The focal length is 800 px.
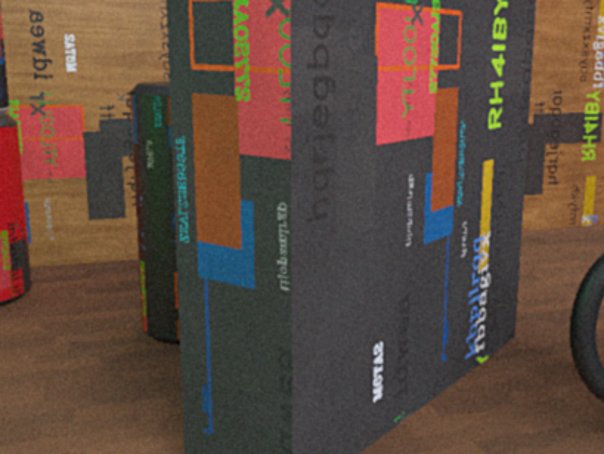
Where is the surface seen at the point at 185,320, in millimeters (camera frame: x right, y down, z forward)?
(-42, 34, 293)

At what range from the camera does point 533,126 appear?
1.067 m

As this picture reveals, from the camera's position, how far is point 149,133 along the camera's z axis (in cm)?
40.2

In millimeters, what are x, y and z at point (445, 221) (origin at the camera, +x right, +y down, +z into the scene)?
(62, -3, 341)

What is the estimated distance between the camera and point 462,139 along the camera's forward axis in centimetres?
34.4

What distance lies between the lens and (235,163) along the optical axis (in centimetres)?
26.5

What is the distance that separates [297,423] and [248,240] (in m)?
0.065

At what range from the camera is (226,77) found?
26.0cm

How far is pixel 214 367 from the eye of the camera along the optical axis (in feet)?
0.947

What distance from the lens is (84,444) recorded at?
32.5 cm

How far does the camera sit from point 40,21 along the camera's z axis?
0.877 m

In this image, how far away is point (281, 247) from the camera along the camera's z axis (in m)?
0.259

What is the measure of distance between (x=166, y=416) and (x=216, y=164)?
0.428 feet

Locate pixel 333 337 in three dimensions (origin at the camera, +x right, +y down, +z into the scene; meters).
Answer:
(0.011, 0.039, 0.283)
